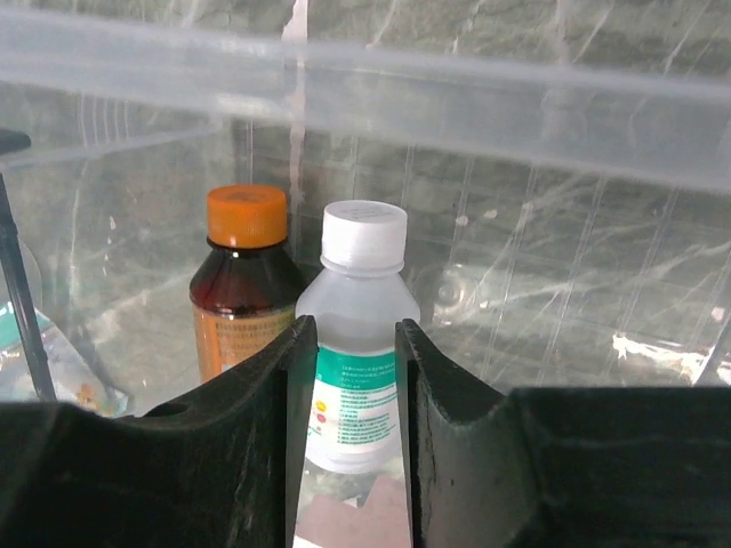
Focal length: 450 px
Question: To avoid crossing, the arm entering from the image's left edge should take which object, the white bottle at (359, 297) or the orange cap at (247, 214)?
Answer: the orange cap

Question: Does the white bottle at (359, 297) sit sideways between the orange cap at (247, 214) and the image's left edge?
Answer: no

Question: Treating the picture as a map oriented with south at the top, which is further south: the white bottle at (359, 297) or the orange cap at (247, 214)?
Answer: the orange cap

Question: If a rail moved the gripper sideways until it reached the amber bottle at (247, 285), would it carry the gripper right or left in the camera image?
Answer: left

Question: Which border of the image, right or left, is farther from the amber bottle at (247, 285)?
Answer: right

